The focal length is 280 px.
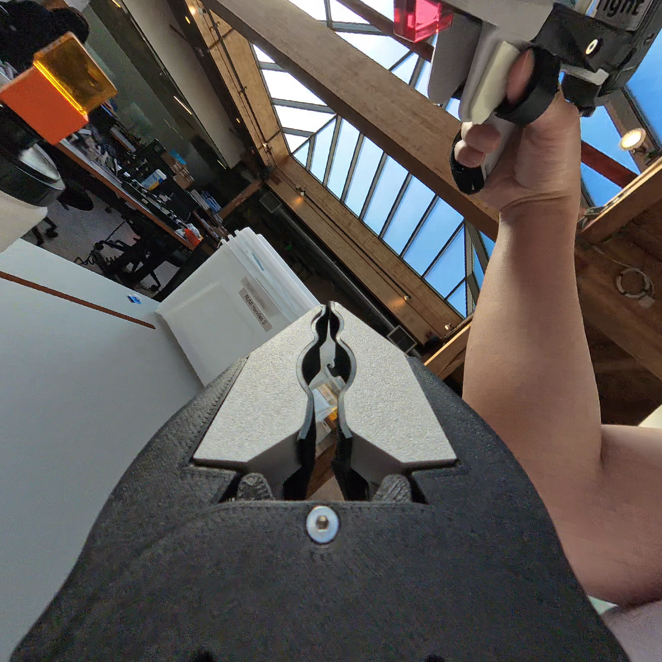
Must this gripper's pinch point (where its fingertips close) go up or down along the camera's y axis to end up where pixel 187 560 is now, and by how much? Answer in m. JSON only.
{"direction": "down", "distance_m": 0.052}

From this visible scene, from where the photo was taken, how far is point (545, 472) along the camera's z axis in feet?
0.69

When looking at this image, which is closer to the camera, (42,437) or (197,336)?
(42,437)

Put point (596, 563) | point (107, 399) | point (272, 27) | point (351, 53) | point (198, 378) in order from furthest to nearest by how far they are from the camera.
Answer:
1. point (272, 27)
2. point (351, 53)
3. point (198, 378)
4. point (107, 399)
5. point (596, 563)

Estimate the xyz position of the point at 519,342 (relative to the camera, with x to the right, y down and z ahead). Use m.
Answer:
(0.154, 0.009, 0.227)

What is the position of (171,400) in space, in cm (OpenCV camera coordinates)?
(-37.8, 16.5, 66.0)

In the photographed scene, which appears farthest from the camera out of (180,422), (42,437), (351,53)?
(351,53)

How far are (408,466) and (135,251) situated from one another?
3.03 meters

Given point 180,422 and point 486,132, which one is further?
point 486,132

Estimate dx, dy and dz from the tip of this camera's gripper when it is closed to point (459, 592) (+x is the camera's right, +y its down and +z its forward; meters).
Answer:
(0.020, 0.054, -0.110)

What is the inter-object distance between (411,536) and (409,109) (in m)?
3.63

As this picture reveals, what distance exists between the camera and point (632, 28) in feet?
0.61

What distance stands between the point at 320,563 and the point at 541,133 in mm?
277

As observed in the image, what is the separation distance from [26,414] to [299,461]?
51.0 cm

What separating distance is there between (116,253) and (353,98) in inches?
117.27

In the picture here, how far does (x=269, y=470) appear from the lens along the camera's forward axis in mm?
68

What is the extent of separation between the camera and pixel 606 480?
20.2 centimetres

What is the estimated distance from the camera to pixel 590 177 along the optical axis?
294.4 centimetres

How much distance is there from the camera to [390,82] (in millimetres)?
2888

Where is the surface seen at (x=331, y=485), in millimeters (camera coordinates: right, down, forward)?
(10, 1834, 3287)

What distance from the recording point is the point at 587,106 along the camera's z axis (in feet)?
0.75

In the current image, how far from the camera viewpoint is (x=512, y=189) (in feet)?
0.78

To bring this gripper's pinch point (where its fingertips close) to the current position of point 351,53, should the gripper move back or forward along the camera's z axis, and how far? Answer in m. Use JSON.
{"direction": "forward", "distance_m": 2.888}

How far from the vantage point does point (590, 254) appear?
2207 millimetres

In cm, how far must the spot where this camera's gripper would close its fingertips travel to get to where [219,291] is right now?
81.2

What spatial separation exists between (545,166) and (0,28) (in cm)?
419.7
